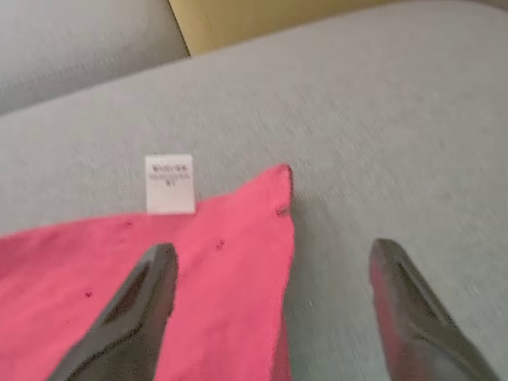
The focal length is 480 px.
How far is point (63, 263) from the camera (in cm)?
25.5
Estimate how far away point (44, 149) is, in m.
0.35
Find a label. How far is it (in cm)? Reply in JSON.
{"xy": [167, 167], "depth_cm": 25.8}
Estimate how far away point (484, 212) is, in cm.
24.6
